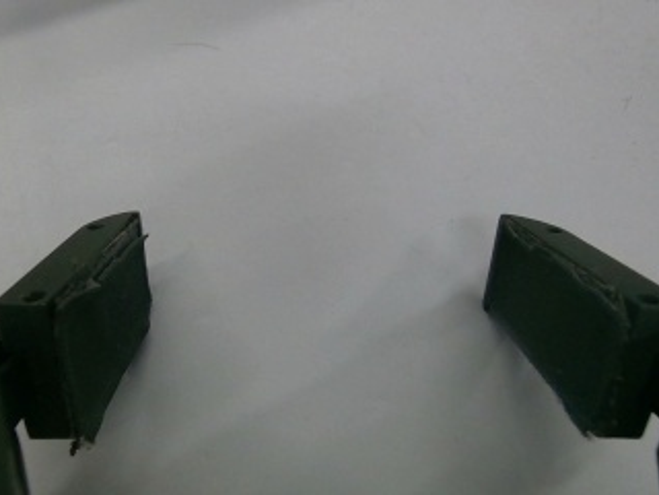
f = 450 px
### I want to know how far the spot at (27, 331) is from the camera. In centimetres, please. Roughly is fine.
6

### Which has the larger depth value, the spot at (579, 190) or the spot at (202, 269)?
spot at (579, 190)

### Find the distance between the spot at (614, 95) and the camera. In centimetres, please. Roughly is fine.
15

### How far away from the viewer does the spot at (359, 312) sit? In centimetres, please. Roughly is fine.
11

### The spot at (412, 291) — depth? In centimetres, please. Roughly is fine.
11

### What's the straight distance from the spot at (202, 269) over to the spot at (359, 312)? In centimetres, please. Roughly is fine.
4

